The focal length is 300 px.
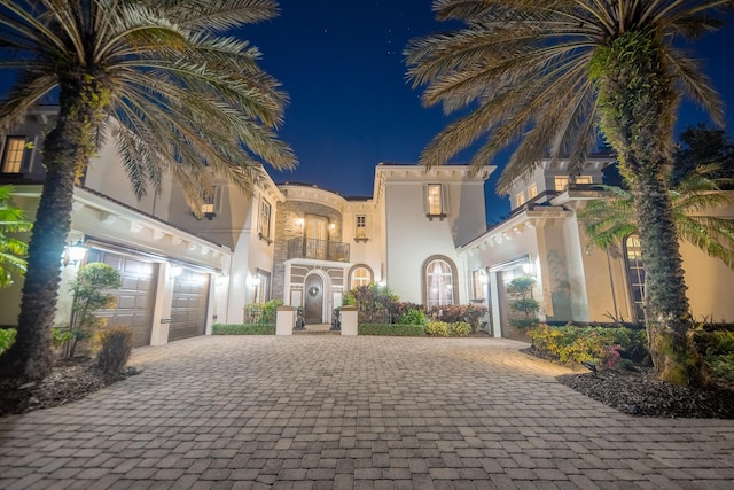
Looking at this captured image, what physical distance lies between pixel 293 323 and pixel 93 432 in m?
9.27

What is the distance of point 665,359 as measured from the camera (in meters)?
4.39

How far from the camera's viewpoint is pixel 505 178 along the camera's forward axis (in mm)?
8578

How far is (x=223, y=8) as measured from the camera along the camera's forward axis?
5.73 metres

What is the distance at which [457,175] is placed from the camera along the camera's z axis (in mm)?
15617

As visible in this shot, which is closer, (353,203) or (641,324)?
(641,324)

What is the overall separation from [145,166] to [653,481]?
11192mm

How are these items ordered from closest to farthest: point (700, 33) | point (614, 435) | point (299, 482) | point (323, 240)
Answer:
point (299, 482)
point (614, 435)
point (700, 33)
point (323, 240)

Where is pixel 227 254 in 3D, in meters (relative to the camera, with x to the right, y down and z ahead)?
(-6.24, 0.41, 13.29)

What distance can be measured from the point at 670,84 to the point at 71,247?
39.6 ft

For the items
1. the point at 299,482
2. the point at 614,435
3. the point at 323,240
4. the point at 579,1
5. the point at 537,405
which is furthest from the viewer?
the point at 323,240

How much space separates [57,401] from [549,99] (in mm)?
10705

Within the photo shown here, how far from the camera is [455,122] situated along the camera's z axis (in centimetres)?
699

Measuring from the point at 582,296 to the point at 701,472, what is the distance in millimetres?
7549

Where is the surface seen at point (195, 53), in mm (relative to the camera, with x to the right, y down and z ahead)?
(-3116, -3481, 5391)

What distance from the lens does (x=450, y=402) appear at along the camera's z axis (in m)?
4.16

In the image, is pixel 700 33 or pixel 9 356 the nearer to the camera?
pixel 9 356

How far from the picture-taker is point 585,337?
6484mm

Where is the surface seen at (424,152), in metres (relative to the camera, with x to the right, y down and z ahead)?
(1.37, -2.20, 7.03)

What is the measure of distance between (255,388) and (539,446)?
397 cm

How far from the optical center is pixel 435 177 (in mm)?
15641

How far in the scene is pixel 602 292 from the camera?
8.90m
